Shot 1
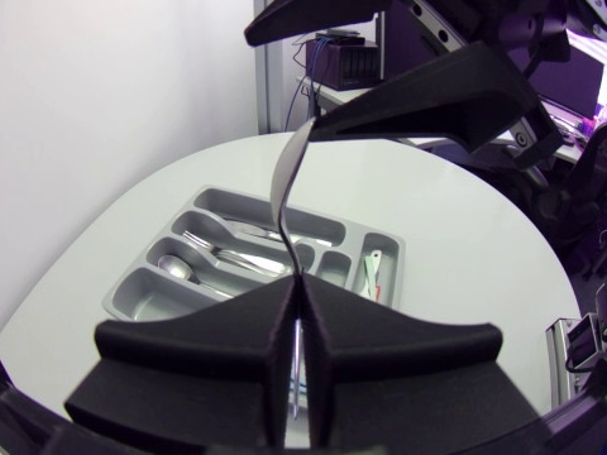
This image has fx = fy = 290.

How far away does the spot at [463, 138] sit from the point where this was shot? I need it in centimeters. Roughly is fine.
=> 11 cm
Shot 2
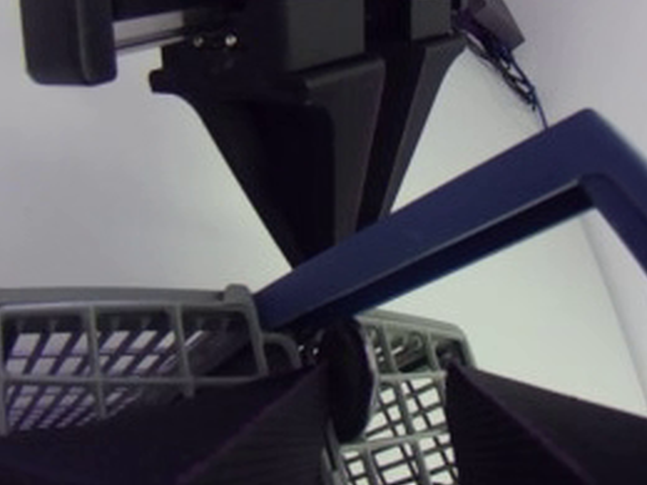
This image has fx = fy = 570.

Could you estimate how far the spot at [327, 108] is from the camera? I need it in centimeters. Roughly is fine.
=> 12 cm
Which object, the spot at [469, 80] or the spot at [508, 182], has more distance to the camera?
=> The spot at [469, 80]
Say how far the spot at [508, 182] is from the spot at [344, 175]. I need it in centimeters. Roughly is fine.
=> 5 cm
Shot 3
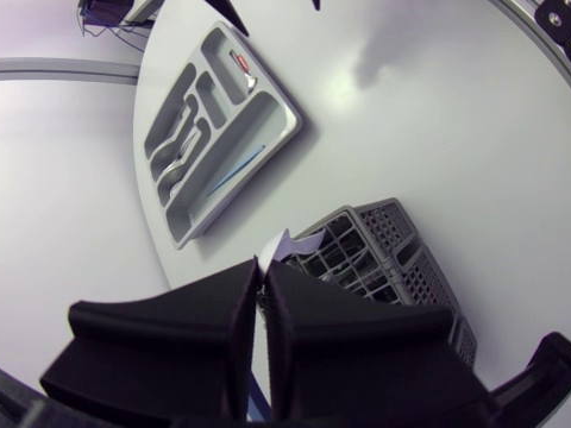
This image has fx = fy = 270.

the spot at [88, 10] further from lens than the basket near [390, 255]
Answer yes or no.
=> Yes
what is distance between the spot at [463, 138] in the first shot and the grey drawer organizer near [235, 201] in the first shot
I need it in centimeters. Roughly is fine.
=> 42 cm
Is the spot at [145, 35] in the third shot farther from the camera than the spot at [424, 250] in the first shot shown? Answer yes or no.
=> Yes
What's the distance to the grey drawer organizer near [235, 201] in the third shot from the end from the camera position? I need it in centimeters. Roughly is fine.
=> 48 cm
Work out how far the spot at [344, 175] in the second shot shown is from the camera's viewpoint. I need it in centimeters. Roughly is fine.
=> 14 cm
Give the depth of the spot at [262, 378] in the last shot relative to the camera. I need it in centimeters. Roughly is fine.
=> 47 cm
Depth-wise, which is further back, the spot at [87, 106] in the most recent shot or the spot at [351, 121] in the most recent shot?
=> The spot at [87, 106] in the most recent shot
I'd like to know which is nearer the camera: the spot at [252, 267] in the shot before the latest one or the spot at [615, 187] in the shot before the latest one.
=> The spot at [615, 187] in the shot before the latest one
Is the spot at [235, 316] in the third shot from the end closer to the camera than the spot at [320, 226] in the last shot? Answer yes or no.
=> Yes
